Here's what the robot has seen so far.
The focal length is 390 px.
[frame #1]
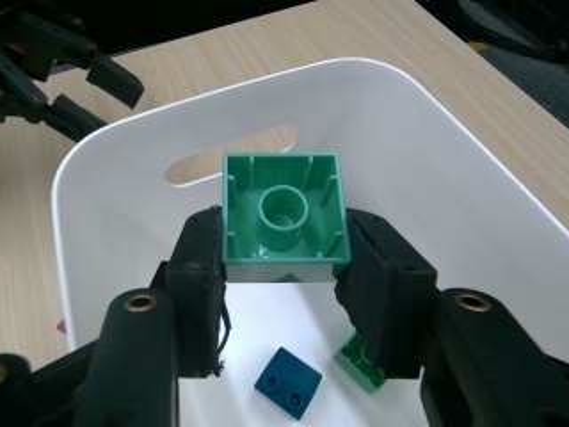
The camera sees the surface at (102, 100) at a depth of three hundred eighty-one millimetres.
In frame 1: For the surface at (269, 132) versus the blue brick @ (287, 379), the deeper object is the surface at (269, 132).
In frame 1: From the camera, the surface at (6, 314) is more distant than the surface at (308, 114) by forty-one millimetres.
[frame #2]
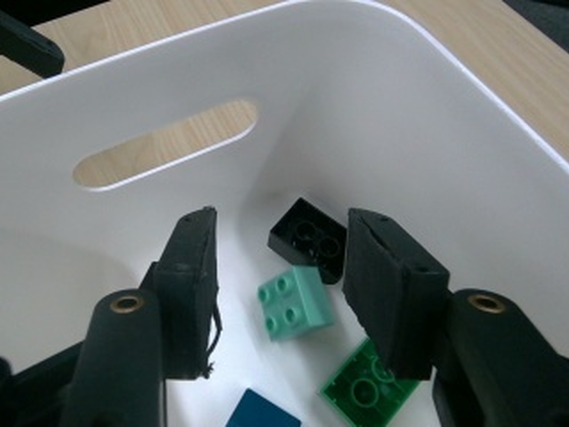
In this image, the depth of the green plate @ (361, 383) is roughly one hundred ninety millimetres.
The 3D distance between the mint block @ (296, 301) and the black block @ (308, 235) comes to forty-four millimetres.
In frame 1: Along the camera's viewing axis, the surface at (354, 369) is two hundred thirty-eight millimetres out.
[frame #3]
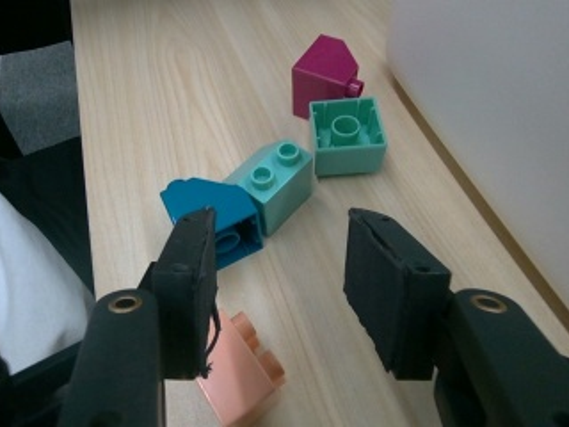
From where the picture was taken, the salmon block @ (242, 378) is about one hundred eighteen millimetres away.
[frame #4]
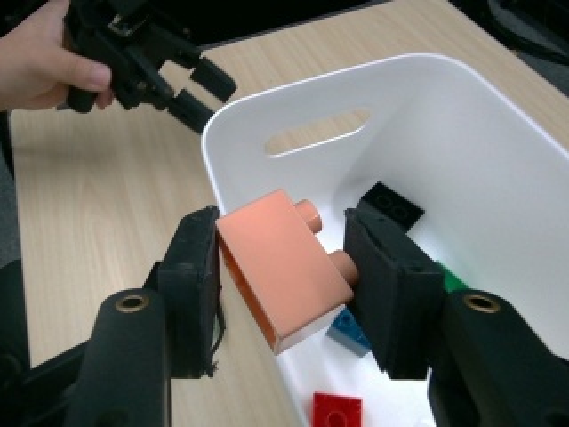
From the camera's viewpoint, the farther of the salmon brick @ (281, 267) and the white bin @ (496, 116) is the white bin.
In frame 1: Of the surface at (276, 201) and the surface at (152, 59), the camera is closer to the surface at (276, 201).
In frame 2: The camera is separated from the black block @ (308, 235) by two hundred twenty-five millimetres.
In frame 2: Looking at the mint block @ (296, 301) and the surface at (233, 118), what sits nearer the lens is the mint block @ (296, 301).
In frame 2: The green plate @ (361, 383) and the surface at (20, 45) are two hundred fifty-four millimetres apart.
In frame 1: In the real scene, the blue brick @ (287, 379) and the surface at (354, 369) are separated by forty-two millimetres, point to point.
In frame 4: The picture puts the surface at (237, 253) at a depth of ninety millimetres.
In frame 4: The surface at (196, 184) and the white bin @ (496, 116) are two hundred fifty-five millimetres apart.
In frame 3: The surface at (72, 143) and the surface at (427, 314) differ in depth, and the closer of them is the surface at (427, 314).
